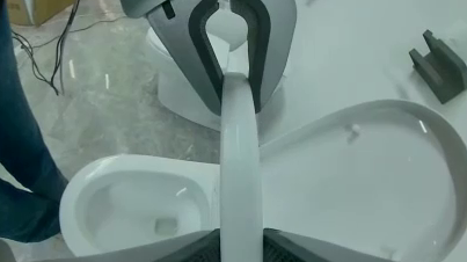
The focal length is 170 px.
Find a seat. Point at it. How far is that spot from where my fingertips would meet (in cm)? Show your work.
Where the fingertips would meet: pixel (235, 221), depth ≈ 10.7 cm
Seat: pixel (238, 176), depth ≈ 10.3 cm
Forward = object depth − fingertip depth = 10.3 − 10.7 = -0.4 cm
Right of the fingertips ≈ 0.2 cm
Down from the fingertips ≈ -3.1 cm
Total distance = √(forward² + right² + down²) = √((-0.4)² + 0.2² + (-3.1)²) = 3.1 cm
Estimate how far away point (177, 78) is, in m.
0.813
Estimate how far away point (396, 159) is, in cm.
26.2
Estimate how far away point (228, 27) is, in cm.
112.0
